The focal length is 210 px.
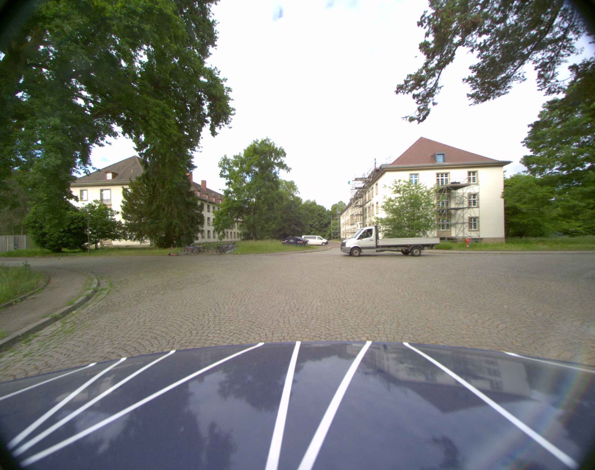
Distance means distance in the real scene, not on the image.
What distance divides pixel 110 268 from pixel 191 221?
51.0ft

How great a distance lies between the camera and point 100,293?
7176mm

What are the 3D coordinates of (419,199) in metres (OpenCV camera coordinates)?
(14.38, -4.53, 24.95)

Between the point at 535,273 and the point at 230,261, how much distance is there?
1666 centimetres

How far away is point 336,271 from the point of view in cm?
1009

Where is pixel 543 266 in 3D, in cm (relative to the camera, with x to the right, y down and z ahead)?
(1278, 152, 1093)

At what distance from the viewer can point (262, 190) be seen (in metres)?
40.1

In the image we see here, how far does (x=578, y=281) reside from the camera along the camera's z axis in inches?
308

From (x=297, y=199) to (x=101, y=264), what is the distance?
54.0m

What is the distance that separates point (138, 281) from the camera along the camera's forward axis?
910cm

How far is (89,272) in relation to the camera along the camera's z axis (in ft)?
40.6

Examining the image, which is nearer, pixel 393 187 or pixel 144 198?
pixel 144 198

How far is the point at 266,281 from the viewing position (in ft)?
26.5

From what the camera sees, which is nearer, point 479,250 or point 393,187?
point 479,250

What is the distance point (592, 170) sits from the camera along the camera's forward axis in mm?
21064

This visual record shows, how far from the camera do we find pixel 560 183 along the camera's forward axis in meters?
22.0

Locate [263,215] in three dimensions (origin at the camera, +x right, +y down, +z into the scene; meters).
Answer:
(-7.98, -5.00, 46.92)

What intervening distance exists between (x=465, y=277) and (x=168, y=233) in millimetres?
33364

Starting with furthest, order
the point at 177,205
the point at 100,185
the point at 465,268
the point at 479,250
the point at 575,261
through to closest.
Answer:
the point at 100,185 → the point at 177,205 → the point at 479,250 → the point at 575,261 → the point at 465,268

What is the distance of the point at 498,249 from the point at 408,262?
13.1 metres

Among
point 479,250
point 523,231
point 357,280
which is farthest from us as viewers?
point 523,231

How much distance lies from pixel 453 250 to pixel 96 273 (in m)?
28.5
